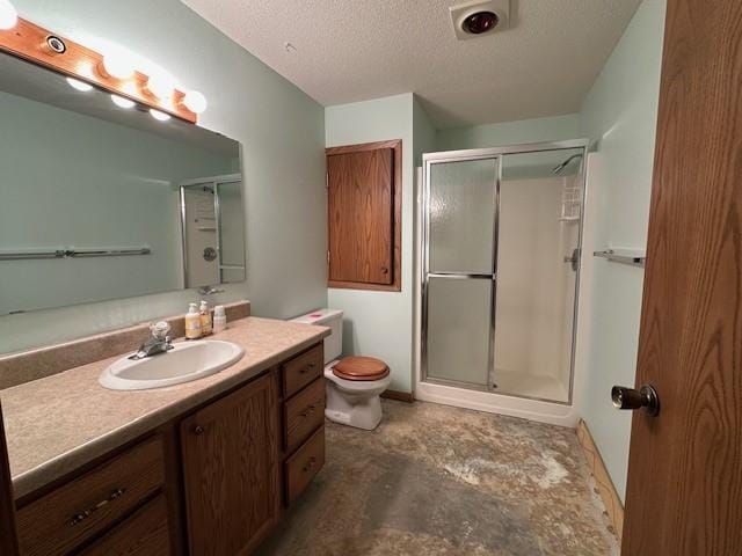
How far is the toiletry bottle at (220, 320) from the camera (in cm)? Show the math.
Endpoints: (219, 305), (219, 332)
Real span ≈ 12.7 cm
Apparent span = 332 − 305 = 27 px
Focal length ≈ 320 px
Depth = focal length × real span / apparent span = 320 × 12.7 / 27 = 150.5 cm
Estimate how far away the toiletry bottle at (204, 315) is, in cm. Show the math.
Endpoints: (204, 300), (207, 335)
Real span ≈ 15.9 cm
Apparent span = √((207 − 204)² + (335 − 300)²) = 35 px
Depth = focal length × real span / apparent span = 320 × 15.9 / 35 = 145.4 cm
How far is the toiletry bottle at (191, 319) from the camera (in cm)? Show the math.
Endpoints: (191, 302), (193, 339)
Real span ≈ 15.8 cm
Apparent span = √((193 − 191)² + (339 − 302)²) = 37 px
Depth = focal length × real span / apparent span = 320 × 15.8 / 37 = 136.6 cm
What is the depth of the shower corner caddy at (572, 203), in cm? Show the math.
Endpoints: (573, 184), (570, 221)
Real span ≈ 29.1 cm
Apparent span = √((573 − 570)² + (221 − 184)²) = 37 px
Depth = focal length × real span / apparent span = 320 × 29.1 / 37 = 251.7 cm
